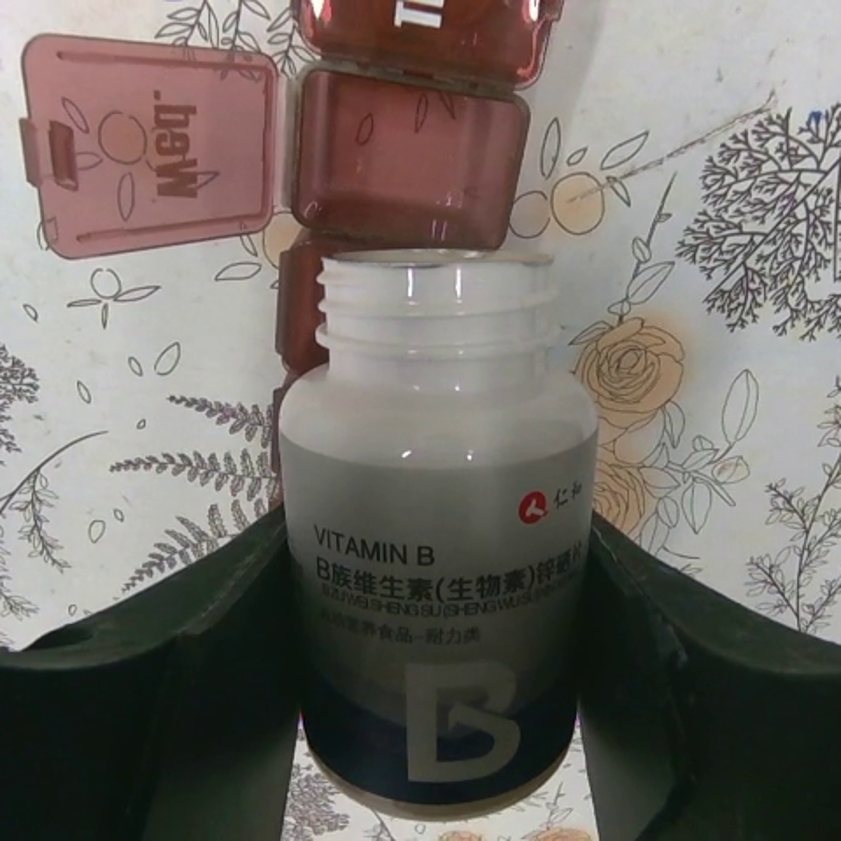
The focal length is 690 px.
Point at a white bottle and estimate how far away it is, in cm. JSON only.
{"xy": [438, 451], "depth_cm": 8.8}
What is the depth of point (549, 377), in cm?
10.0
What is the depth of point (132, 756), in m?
0.061
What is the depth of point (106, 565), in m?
0.191
